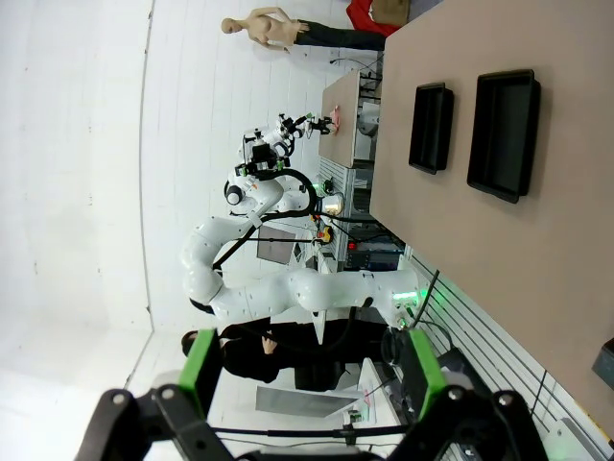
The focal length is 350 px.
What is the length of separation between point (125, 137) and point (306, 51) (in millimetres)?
1980

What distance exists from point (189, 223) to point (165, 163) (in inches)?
24.69

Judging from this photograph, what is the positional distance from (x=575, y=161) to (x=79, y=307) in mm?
4090

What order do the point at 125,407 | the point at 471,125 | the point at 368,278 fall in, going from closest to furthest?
the point at 125,407
the point at 471,125
the point at 368,278

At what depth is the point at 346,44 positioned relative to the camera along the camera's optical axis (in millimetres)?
2886

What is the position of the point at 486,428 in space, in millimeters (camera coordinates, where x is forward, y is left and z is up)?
(80, -53, -56)

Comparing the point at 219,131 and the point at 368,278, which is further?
the point at 219,131

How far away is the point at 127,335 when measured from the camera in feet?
10.182

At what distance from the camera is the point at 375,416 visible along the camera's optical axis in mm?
1220

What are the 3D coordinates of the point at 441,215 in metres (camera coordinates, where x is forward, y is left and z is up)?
(0.674, -0.278, 0.048)

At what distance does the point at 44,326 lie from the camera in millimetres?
2839

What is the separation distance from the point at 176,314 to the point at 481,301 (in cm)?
338.3

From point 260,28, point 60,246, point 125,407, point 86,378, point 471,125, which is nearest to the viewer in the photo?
point 125,407

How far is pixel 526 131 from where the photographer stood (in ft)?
1.246

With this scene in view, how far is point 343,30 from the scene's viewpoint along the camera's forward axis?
282.8cm

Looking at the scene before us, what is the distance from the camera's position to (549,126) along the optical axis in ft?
1.196

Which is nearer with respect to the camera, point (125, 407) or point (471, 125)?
point (125, 407)

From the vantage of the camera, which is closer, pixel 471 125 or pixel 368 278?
pixel 471 125

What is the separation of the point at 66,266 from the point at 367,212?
3.113m

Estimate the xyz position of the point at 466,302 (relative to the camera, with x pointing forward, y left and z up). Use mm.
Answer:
(775, -392, -156)

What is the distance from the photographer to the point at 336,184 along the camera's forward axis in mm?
2307

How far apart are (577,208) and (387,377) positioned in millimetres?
1056

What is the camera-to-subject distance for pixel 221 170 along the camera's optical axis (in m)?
3.178
